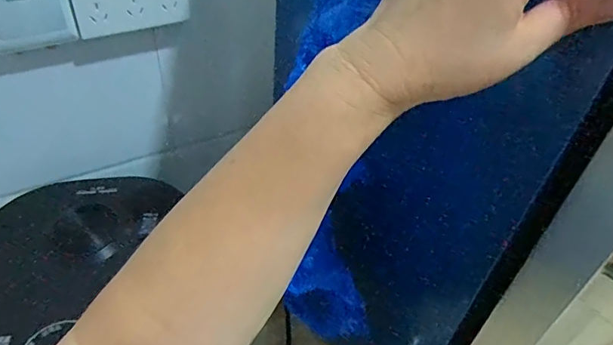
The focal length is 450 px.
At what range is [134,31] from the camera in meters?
0.496

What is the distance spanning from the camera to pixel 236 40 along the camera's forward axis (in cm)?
60.8

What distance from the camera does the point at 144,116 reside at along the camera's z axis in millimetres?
628

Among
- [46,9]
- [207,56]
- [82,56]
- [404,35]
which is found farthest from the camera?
[207,56]

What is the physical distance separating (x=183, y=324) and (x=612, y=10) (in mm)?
235

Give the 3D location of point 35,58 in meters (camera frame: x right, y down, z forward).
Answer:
(-0.307, -0.128, 0.468)

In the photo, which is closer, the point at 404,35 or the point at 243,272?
the point at 404,35

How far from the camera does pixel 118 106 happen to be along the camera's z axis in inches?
23.47

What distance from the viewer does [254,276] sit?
21.7 centimetres

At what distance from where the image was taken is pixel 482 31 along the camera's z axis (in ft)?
0.617

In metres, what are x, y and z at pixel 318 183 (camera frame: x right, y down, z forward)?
(0.004, 0.005, 0.215)

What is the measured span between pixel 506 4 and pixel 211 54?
18.68 inches

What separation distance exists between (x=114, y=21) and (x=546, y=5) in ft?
1.389

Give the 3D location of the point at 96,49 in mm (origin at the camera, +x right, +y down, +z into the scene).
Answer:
(-248, -144, 493)

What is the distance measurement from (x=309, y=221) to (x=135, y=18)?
0.379m

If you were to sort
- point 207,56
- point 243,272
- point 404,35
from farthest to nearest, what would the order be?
point 207,56
point 243,272
point 404,35

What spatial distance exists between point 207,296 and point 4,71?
1.399ft

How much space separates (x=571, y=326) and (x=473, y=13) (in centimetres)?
67.6

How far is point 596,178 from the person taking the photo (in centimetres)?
56.1

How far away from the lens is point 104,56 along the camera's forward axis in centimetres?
51.3

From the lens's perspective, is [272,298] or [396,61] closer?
[396,61]

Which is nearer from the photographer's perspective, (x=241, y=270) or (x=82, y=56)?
(x=241, y=270)

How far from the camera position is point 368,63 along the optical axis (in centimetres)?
20.0
